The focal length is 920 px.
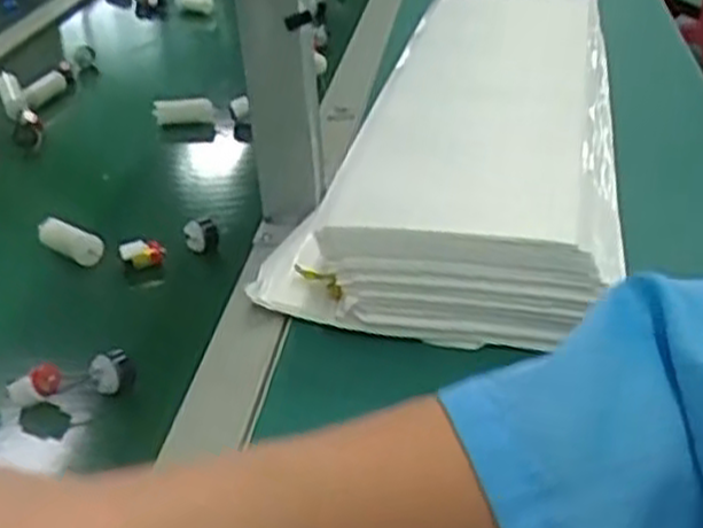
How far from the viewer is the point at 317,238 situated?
50.5 centimetres

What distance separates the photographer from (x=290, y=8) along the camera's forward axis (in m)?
0.545

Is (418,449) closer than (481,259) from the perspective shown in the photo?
Yes

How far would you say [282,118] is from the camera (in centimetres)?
57.4

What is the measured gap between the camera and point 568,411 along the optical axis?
0.293 m

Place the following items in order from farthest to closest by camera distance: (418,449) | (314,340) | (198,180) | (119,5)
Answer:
(119,5) → (198,180) → (314,340) → (418,449)

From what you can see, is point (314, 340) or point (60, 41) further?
point (60, 41)

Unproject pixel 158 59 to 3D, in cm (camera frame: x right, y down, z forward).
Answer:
(-23.9, -25.4, 112.9)

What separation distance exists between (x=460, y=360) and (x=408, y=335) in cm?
3.3

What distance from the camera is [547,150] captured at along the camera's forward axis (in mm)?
655

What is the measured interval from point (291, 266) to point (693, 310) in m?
0.288

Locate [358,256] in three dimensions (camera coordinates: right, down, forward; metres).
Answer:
(0.004, -0.004, 0.507)

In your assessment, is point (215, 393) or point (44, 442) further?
point (215, 393)

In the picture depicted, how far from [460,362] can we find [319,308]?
0.086 meters

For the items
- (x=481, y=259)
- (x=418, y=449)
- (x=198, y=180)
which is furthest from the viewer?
(x=198, y=180)

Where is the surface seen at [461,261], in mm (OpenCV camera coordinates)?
(59, -2, 494)

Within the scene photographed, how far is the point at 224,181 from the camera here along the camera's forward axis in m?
0.847

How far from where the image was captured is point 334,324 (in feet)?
1.711

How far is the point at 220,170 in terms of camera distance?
33.12 inches

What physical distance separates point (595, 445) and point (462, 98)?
396 mm

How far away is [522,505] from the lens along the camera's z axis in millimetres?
281

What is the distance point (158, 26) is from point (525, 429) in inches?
37.62

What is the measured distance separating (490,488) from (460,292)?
0.732 feet
